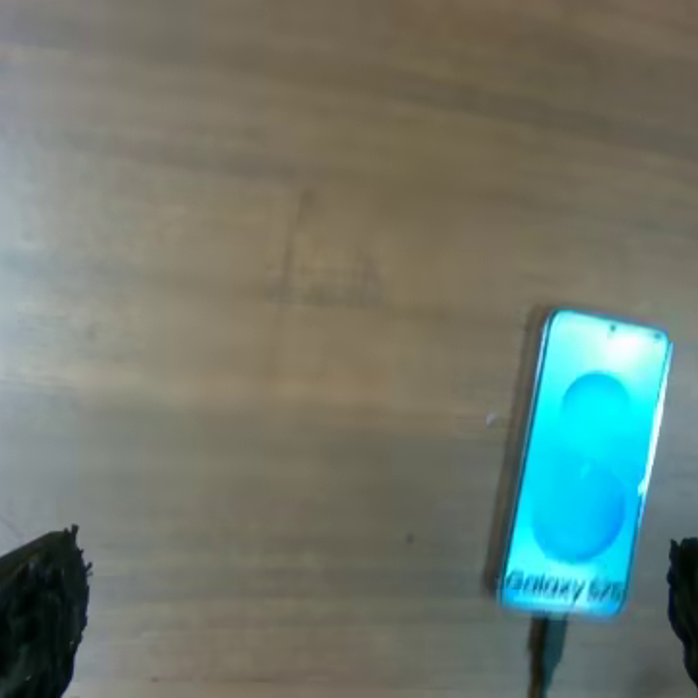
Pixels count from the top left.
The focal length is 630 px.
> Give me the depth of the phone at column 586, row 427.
The phone at column 586, row 427 sits about 30.9 centimetres away.
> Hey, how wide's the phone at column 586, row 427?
The phone at column 586, row 427: about 7.4 centimetres.
